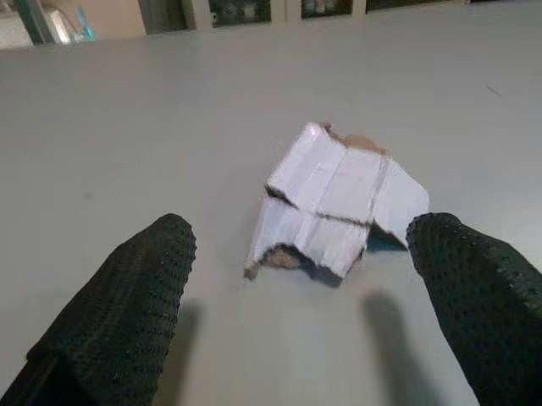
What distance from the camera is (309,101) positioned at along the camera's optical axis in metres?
0.30

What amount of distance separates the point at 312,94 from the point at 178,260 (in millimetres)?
258

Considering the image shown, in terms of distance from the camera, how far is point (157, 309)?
75 millimetres

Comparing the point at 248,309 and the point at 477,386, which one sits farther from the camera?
the point at 248,309

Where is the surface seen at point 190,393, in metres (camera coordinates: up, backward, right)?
(-0.061, -0.109, -0.027)

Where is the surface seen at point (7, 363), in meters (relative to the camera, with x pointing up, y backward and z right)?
(-0.056, -0.119, -0.093)

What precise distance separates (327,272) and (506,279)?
86mm

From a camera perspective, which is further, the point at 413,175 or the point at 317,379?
the point at 413,175

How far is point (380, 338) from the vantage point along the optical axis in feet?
0.40

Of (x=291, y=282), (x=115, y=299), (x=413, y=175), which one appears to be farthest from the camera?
(x=413, y=175)

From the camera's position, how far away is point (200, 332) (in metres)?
0.13

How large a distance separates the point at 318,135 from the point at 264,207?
0.06 meters

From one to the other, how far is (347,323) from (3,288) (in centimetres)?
14.5

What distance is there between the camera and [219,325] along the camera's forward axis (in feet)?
0.42

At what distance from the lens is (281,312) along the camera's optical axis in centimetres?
13.2

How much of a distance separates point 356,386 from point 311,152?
0.349ft

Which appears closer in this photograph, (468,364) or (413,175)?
(468,364)

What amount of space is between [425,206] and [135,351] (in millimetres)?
148

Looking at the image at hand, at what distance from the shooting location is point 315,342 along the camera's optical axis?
121 millimetres

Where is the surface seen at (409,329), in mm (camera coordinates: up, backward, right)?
(-46, -123, 48)

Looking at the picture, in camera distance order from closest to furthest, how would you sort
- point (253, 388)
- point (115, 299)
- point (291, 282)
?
point (115, 299), point (253, 388), point (291, 282)

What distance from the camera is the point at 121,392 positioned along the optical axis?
0.06 m

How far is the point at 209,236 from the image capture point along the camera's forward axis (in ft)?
0.55
